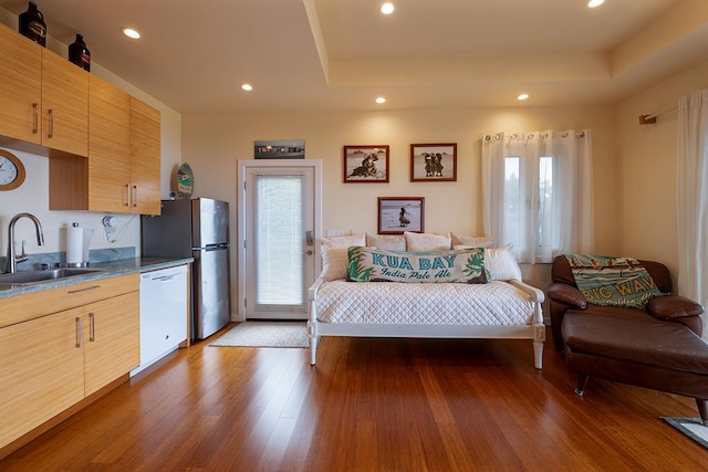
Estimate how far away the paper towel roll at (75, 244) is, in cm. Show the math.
Endpoints: (75, 223), (74, 266)
Real span ~ 31.2 cm
Span in the image = sqrt((75 - 74)**2 + (266 - 223)**2) = 43 px
Focal length ~ 310 px
Depth = focal length * real span / span in the image = 310 * 31.2 / 43 = 224.9 cm
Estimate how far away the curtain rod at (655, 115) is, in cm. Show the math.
Endpoints: (638, 120), (677, 108)
Real span ~ 39.6 cm
Span in the image = sqrt((677 - 638)**2 + (120 - 108)**2) = 41 px
Depth = focal length * real span / span in the image = 310 * 39.6 / 41 = 299.4 cm
